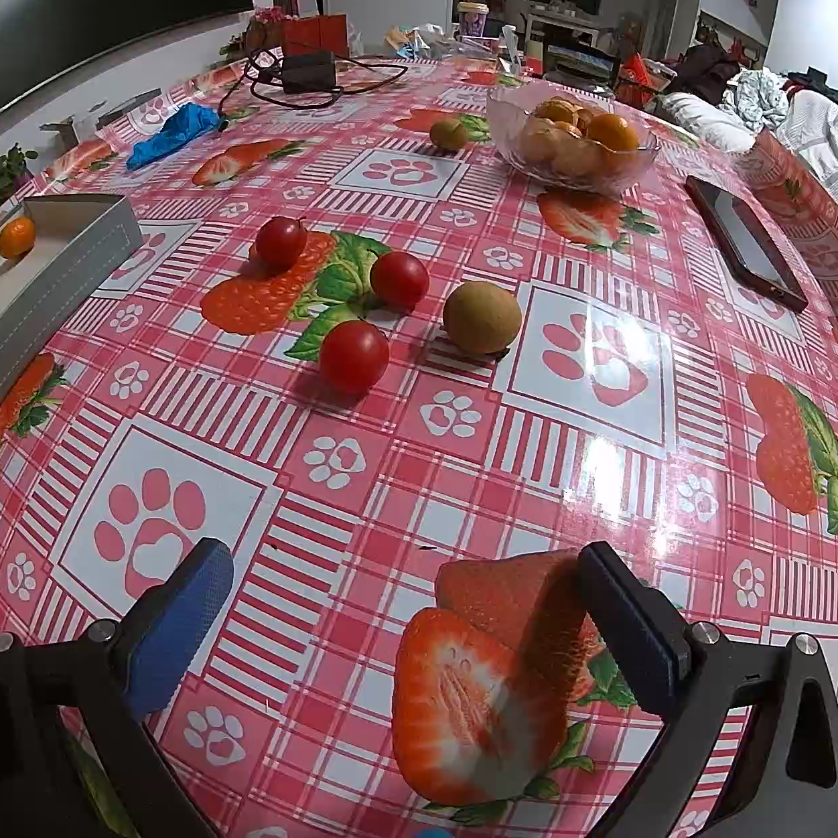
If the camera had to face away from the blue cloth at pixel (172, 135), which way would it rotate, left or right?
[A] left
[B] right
[B]
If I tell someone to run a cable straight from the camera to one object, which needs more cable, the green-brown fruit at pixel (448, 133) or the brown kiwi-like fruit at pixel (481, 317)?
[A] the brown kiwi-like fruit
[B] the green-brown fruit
[B]
